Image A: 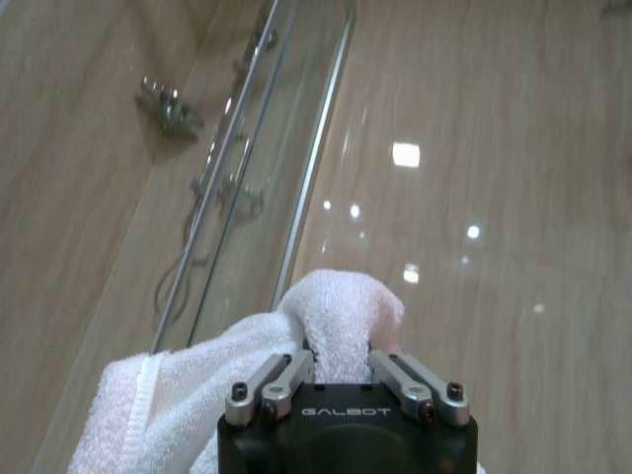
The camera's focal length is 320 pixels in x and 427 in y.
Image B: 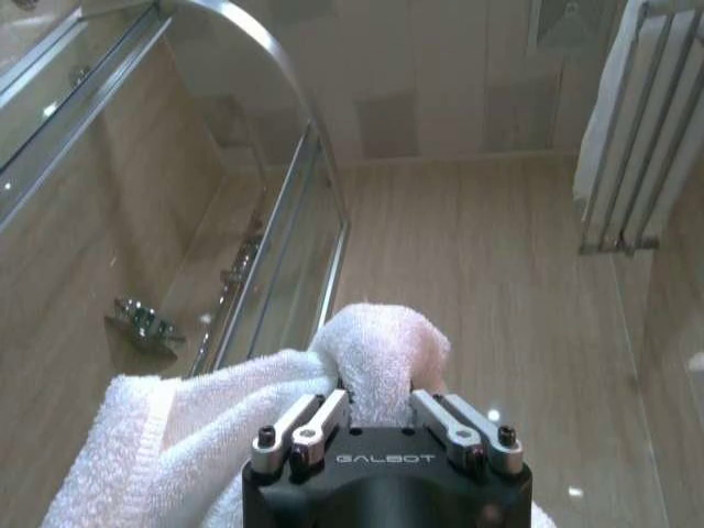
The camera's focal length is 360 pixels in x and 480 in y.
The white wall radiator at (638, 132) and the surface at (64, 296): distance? 186 centimetres.
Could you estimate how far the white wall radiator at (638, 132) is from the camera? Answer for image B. 85 centimetres.
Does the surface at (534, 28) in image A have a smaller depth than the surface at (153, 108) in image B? Yes.
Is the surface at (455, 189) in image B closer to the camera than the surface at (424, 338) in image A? No.
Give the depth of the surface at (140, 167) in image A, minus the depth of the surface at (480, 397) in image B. 34 centimetres.
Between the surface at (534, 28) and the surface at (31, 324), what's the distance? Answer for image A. 218 centimetres.
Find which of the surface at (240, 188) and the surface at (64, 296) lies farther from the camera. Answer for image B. The surface at (240, 188).
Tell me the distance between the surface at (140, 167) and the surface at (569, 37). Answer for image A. 191 centimetres.
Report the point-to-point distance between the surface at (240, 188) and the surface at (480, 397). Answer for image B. 156 centimetres.
